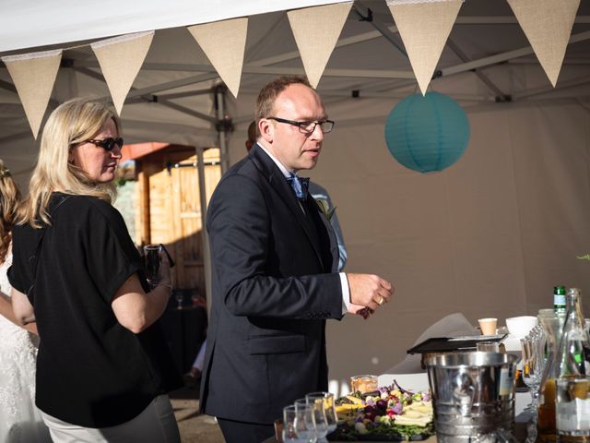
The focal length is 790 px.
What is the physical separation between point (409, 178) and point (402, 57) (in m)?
0.87

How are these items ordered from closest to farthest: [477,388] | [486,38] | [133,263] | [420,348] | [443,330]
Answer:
1. [477,388]
2. [133,263]
3. [420,348]
4. [443,330]
5. [486,38]

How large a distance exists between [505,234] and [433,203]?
0.52 metres

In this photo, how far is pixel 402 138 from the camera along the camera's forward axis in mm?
3980

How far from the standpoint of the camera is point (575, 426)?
4.19 ft

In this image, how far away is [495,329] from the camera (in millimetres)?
2816

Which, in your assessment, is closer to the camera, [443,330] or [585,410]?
[585,410]

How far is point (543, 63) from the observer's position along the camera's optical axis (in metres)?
2.36

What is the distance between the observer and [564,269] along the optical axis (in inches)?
204

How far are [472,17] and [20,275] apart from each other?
117 inches

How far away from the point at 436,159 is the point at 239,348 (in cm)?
234

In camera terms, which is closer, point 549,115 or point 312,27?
point 312,27

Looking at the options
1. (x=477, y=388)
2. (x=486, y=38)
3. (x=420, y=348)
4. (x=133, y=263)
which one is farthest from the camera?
(x=486, y=38)

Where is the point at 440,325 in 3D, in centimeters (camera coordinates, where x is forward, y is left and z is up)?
(323, -59, -42)

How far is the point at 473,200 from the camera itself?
5.37 metres

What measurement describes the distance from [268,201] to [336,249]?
0.30m

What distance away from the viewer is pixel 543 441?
140 centimetres

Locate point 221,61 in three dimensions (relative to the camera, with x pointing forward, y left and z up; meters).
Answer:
(2.59, 0.24, 0.52)

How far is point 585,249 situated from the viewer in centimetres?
517

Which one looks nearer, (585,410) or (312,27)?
(585,410)

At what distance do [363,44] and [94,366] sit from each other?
335 centimetres

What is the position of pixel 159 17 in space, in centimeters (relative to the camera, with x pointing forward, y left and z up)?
(255, 43, 65)

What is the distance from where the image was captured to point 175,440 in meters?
2.01
